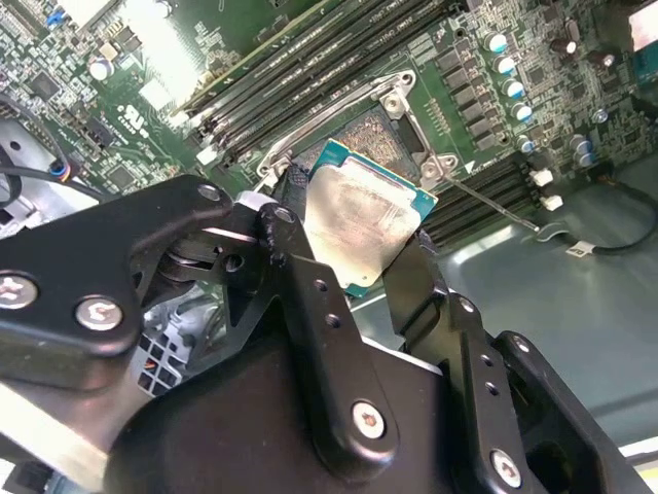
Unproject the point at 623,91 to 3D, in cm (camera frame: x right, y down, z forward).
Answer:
(16.0, -8.3, 21.7)

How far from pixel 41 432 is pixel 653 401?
20.2 centimetres

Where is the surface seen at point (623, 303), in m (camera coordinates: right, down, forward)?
(0.143, 0.028, 0.194)

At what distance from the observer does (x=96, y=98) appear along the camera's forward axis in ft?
0.707

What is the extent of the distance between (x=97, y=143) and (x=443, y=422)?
23.4 cm

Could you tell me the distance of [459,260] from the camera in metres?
0.274

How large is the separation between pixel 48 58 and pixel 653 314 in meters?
0.316

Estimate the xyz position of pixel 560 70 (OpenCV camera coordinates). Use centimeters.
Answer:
(12.2, -9.1, 21.1)

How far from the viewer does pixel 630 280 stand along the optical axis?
19.9 centimetres

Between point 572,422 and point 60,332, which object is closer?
point 60,332

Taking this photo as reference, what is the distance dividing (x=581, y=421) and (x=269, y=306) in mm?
74

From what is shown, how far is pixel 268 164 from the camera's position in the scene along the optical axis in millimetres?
237

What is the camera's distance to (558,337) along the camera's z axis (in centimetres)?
19.9

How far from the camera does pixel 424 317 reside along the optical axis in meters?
0.124

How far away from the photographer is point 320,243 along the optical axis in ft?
0.490

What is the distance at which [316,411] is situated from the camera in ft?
0.208

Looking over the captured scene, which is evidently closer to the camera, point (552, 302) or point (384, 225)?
point (384, 225)

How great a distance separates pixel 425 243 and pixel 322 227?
37 millimetres

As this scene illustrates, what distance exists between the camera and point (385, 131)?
8.88 inches

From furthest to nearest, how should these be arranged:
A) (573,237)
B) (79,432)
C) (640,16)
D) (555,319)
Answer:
(573,237), (555,319), (640,16), (79,432)

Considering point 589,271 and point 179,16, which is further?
point 589,271

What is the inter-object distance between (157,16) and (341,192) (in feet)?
0.449

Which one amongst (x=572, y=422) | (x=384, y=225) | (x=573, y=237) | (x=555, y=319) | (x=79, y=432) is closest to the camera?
(x=79, y=432)
